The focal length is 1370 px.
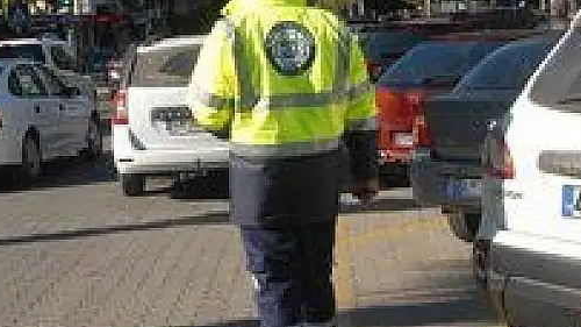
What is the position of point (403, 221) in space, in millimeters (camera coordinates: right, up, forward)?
(930, -478, 11398)

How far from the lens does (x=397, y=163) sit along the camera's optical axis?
13011 mm

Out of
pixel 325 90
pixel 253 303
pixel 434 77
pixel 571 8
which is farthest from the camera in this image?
pixel 571 8

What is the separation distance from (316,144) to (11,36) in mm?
38883

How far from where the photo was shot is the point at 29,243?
11060 mm

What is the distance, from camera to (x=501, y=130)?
19.4 feet

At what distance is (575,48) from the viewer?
226 inches

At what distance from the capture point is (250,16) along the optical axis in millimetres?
5413

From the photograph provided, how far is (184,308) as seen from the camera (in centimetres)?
819

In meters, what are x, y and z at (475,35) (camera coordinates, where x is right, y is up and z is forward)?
(1.82, 1.26, 13.65)

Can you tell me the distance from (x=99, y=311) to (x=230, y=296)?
831 mm

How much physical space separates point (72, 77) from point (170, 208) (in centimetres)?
834

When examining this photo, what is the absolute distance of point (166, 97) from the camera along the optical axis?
42.5 feet

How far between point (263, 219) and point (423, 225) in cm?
590

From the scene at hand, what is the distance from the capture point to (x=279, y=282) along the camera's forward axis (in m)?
5.44

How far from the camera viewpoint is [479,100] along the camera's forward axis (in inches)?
367

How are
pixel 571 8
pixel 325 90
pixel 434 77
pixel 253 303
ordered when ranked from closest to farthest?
pixel 325 90
pixel 253 303
pixel 434 77
pixel 571 8

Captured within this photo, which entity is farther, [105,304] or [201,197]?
[201,197]

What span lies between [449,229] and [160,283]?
8.97 feet

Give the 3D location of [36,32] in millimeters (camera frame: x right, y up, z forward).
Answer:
(-9644, 4995, 51453)

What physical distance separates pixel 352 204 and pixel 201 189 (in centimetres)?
222

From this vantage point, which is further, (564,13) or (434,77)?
(564,13)

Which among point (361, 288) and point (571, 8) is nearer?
point (361, 288)
